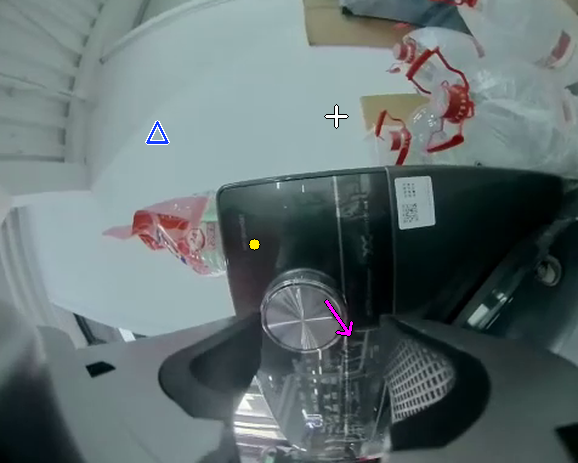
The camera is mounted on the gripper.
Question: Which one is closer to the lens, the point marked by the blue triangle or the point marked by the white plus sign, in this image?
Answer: The point marked by the white plus sign.

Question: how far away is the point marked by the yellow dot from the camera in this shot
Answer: 139 mm.

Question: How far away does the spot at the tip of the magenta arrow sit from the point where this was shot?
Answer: 137 mm.

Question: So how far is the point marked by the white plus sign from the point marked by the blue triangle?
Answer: 485 mm.

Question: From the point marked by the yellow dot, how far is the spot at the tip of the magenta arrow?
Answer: 106 mm.

